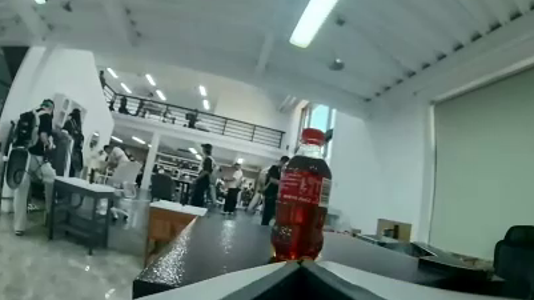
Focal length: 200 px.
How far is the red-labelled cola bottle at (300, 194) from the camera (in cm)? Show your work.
Real size ≈ 5.7 cm
Endpoints: (278, 191), (328, 198)
Apparent size = √((328 − 278)² + (198 − 191)²) = 50 px
Depth = focal length × real size / apparent size = 200 × 5.7 / 50 = 22.8 cm
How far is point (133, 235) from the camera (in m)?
2.355
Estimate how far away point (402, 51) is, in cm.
198.4
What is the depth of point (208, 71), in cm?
255.7
